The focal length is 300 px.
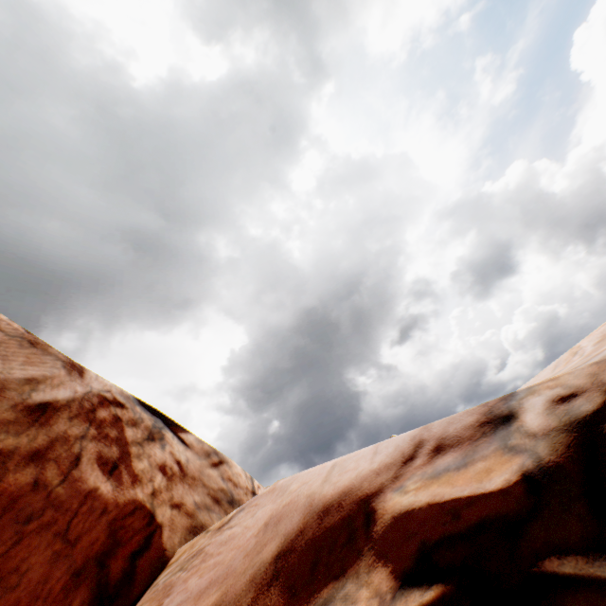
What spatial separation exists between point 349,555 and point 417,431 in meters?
1.81

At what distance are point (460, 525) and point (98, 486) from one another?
5789 mm

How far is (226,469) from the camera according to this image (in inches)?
326

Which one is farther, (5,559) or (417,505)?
(5,559)

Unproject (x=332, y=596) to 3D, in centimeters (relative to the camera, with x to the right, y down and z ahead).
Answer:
(24, 236, 244)

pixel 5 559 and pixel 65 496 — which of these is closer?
pixel 5 559

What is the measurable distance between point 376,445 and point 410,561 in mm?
2212

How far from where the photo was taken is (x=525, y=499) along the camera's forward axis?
2100 mm

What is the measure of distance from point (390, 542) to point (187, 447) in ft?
21.3

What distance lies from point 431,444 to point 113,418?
6.25 meters

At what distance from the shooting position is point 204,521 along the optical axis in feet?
20.6

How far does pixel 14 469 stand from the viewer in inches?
177

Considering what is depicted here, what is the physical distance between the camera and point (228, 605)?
3283 millimetres

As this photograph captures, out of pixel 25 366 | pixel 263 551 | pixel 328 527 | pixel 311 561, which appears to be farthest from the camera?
pixel 25 366

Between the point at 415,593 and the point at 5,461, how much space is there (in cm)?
569

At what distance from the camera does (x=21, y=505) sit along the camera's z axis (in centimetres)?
433

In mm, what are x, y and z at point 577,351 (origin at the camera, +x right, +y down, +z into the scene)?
(4880, 868, 5395)

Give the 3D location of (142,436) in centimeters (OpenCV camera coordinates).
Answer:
(-358, 299, 676)

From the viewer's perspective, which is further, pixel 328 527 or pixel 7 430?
pixel 7 430

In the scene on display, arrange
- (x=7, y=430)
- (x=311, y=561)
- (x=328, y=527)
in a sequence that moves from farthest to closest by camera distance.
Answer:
(x=7, y=430) > (x=328, y=527) > (x=311, y=561)

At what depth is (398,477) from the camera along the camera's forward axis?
3.30 meters

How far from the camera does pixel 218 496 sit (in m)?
7.20

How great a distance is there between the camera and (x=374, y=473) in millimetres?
3693
